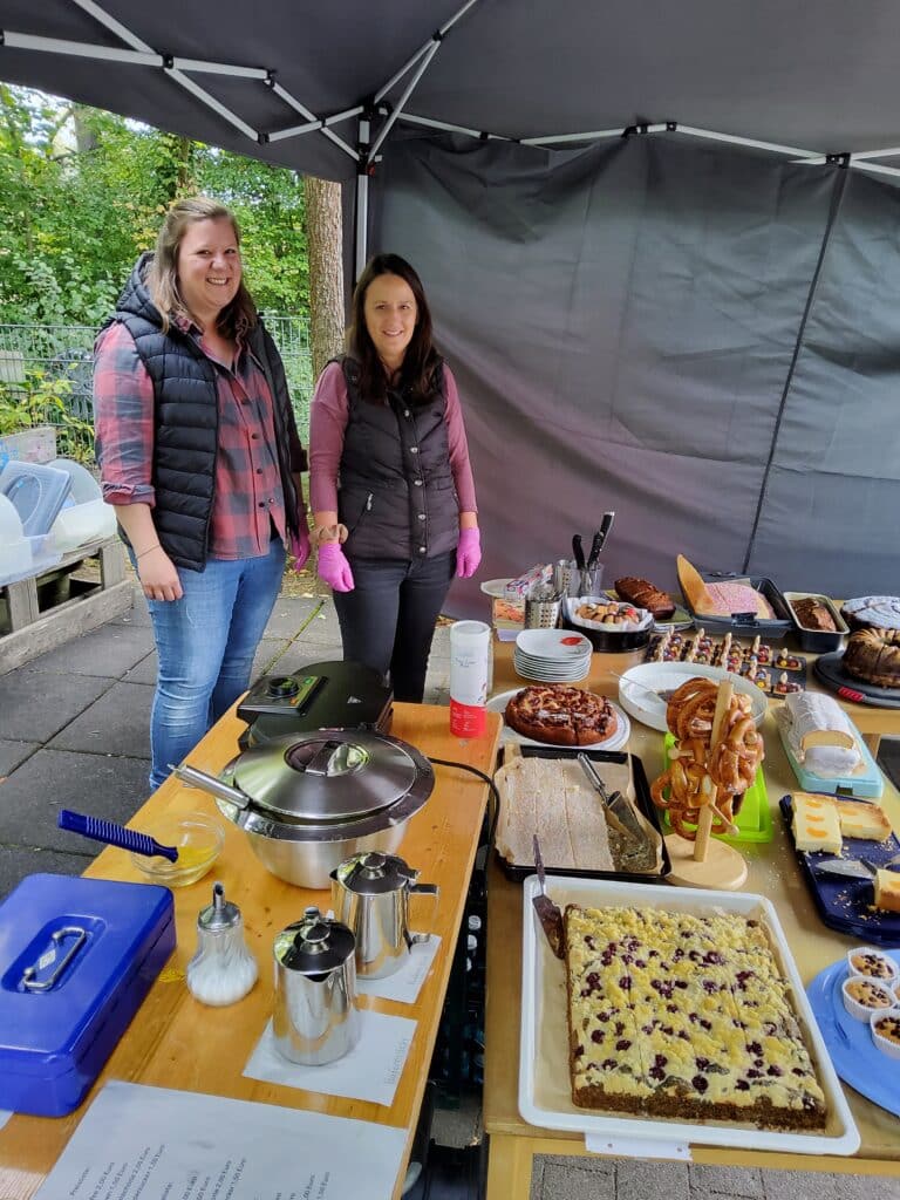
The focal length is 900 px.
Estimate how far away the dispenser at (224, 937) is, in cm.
97.9
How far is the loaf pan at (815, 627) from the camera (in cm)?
244.8
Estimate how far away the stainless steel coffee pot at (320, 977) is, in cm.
93.9
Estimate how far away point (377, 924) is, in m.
0.992
